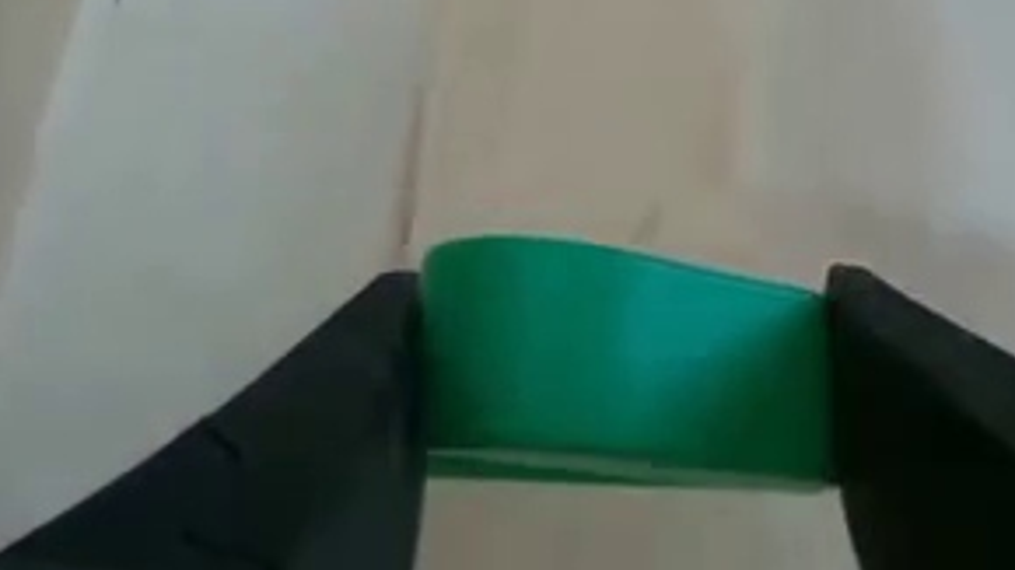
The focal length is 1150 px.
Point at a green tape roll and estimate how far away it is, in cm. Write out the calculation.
Position in the image: (621, 361)
Edge pixels: (425, 354), (828, 371)
Apparent span = sqrt((828 - 425)^2 + (371 - 354)^2) = 403 px
Actual span: about 3.4 cm
Depth = focal length * actual span / apparent span = 1150 * 3.4 / 403 = 9.7 cm
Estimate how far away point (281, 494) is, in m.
0.065
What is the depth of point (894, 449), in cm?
8.6
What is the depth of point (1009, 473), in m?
0.070
